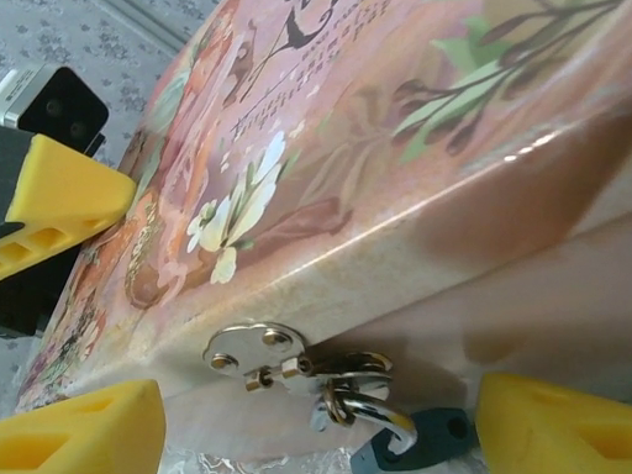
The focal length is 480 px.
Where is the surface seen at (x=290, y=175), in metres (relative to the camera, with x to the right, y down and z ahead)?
(-0.004, -0.011, 0.082)

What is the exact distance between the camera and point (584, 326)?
0.08m

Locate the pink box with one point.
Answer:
(411, 105)

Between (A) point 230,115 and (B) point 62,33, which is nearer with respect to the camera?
(A) point 230,115

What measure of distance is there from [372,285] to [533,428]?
0.110 ft

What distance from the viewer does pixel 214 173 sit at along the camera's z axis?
11.5 centimetres

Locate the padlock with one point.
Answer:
(421, 443)

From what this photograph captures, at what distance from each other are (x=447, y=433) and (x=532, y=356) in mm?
33

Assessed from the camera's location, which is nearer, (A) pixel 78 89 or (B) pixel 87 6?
(A) pixel 78 89

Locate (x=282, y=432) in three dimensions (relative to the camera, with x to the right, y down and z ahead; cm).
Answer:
(-1.0, 5.8, 14.4)

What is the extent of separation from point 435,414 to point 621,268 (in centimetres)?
6.3

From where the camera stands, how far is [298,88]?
99 millimetres

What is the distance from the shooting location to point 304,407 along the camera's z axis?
12.1 centimetres

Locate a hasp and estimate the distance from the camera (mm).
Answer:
(257, 352), 84 mm

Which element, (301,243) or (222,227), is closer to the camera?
(301,243)

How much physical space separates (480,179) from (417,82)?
2.3cm

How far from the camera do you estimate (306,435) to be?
14.6 cm

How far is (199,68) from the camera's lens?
185 millimetres

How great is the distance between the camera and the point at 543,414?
0.07 m

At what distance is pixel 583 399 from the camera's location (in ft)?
0.26
